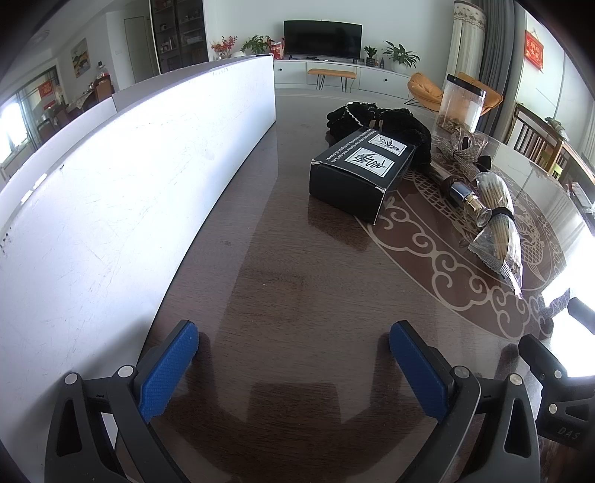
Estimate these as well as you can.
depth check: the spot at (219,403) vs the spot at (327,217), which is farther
The spot at (327,217) lies farther out.
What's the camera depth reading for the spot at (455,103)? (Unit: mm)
263 millimeters or so.
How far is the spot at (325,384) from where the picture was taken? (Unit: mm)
Maybe 97 millimeters.
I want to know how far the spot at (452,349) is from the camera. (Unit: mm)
The spot at (452,349) sits about 101 millimeters away.
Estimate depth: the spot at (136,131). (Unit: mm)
73 millimeters, roughly.
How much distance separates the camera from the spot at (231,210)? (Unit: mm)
I'd say 166 millimeters.
